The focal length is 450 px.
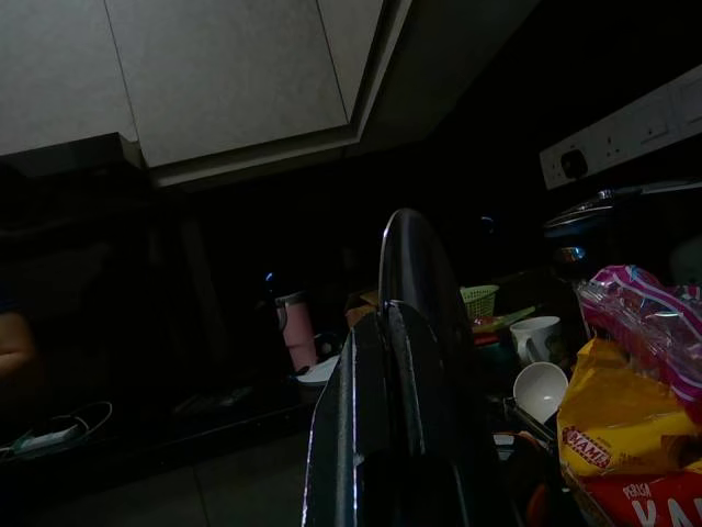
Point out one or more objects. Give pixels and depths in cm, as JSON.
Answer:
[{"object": "spoon bowl", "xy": [411, 264], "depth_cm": 12.5}]

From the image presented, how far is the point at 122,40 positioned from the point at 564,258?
98.2 centimetres

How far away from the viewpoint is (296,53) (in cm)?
100.4

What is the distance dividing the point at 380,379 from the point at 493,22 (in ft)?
2.37

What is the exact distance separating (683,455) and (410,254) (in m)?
0.27

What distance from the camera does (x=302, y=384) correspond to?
0.99 meters

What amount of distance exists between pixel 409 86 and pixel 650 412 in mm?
685

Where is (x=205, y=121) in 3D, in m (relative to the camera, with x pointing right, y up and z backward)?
(-0.320, 0.294, -0.970)

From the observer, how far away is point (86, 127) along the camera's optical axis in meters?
0.93

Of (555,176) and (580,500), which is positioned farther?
(555,176)

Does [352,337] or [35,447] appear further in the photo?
[35,447]

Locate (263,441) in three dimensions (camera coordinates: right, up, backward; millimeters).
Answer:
(-165, -351, -830)

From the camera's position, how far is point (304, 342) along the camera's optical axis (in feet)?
3.61

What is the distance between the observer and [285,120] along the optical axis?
1.00 metres

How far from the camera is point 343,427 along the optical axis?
0.222 ft

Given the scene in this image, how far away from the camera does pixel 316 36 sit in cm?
101.0

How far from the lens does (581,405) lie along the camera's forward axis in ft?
1.04

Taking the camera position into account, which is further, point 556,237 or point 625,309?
point 556,237
